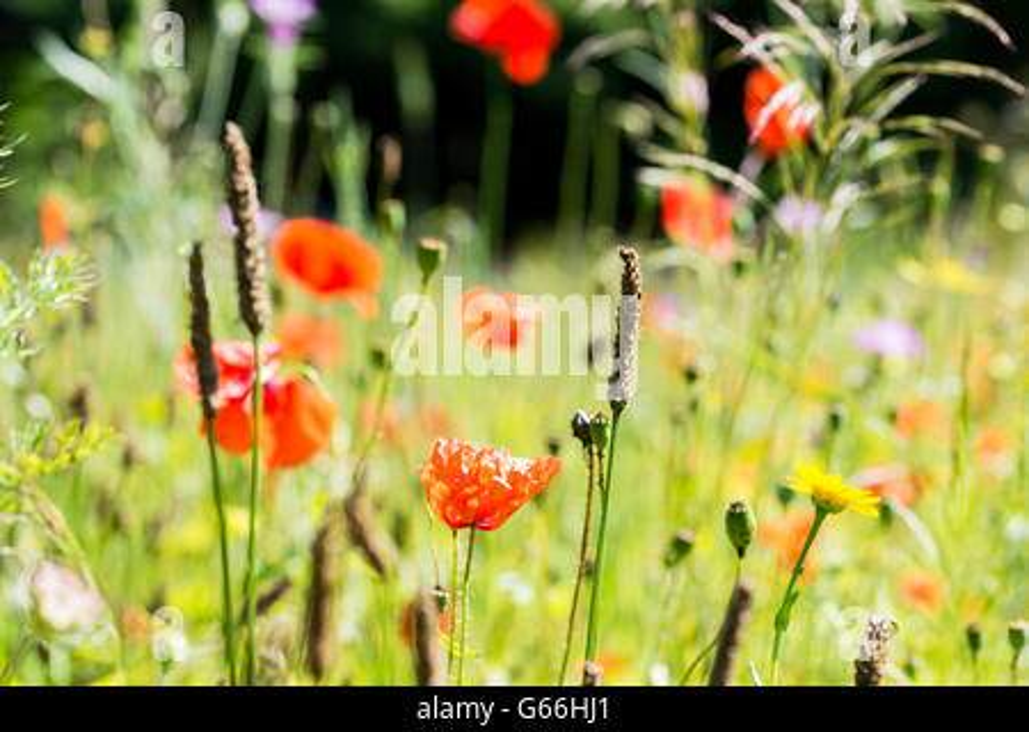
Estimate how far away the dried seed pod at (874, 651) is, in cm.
147.8
